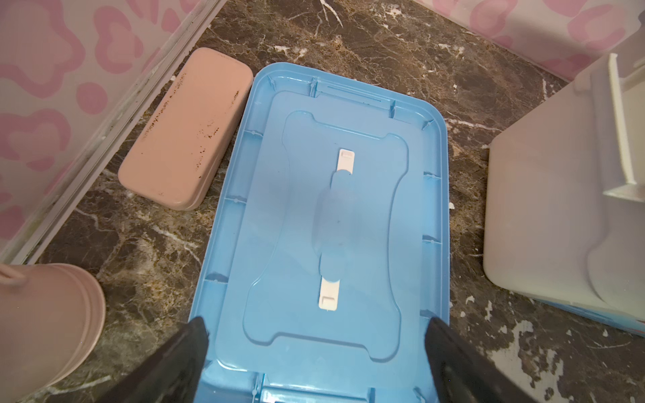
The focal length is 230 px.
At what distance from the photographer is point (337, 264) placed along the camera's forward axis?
236 millimetres

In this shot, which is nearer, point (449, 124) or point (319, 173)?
point (319, 173)

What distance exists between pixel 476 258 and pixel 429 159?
125 mm

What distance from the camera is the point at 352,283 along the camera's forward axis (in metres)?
0.234

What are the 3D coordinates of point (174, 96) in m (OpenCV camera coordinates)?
(-0.140, -0.098, 0.227)

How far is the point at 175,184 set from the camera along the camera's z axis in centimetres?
20.9

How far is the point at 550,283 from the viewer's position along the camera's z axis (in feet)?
0.631

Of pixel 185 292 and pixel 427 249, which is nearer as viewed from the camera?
pixel 185 292

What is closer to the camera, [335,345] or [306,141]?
[335,345]

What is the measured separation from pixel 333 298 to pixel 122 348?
0.191m

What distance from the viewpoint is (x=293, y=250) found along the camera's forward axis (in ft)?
0.766

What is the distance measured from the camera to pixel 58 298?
16.4 centimetres

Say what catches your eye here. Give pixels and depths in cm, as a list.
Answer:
- blue lid (296, 244): 23.6 cm

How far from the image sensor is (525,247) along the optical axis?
216mm

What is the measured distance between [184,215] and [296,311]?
0.144 meters

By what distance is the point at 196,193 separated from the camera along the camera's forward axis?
21.9 centimetres

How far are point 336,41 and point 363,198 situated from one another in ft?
0.713

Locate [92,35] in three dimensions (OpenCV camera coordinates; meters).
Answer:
(-0.234, -0.164, 0.238)
